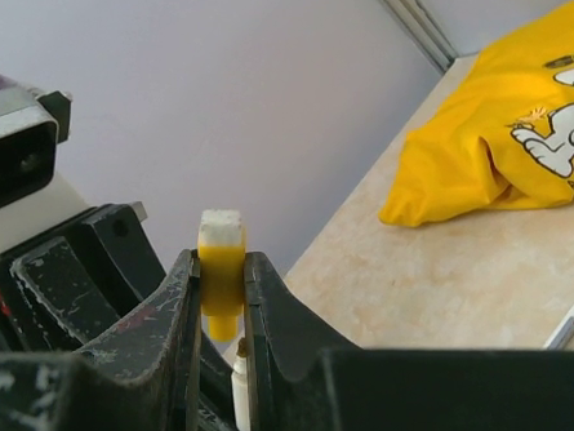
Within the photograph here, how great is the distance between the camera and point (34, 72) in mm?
632

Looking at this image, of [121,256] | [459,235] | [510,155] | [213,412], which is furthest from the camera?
[459,235]

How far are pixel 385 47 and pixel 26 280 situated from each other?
76.7 centimetres

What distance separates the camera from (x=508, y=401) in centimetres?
3.5

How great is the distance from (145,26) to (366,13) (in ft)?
1.176

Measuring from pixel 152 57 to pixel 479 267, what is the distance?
0.499 meters

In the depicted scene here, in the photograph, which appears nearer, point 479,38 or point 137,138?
point 137,138

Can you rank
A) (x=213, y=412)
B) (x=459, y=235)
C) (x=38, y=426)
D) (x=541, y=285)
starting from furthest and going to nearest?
1. (x=459, y=235)
2. (x=541, y=285)
3. (x=213, y=412)
4. (x=38, y=426)

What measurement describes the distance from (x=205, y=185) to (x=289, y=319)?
65.8 cm

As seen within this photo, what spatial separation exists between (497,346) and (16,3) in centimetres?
67.0

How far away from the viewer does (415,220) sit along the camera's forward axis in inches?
22.30

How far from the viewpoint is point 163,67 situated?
69.9 cm

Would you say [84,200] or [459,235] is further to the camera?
[459,235]

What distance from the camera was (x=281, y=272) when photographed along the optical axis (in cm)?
80.4

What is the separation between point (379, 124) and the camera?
33.38 inches

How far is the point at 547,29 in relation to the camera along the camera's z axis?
0.592 m

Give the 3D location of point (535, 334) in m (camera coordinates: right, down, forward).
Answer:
(0.187, 0.090, 0.400)

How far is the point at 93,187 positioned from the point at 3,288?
52.6 cm

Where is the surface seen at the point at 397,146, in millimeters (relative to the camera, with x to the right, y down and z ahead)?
(162, -102, 760)

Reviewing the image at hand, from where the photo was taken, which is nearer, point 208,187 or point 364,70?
point 208,187

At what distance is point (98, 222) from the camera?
0.659 ft

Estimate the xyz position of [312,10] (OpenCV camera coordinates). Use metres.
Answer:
(0.039, -0.318, 0.780)

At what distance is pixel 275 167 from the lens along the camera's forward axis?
2.565ft
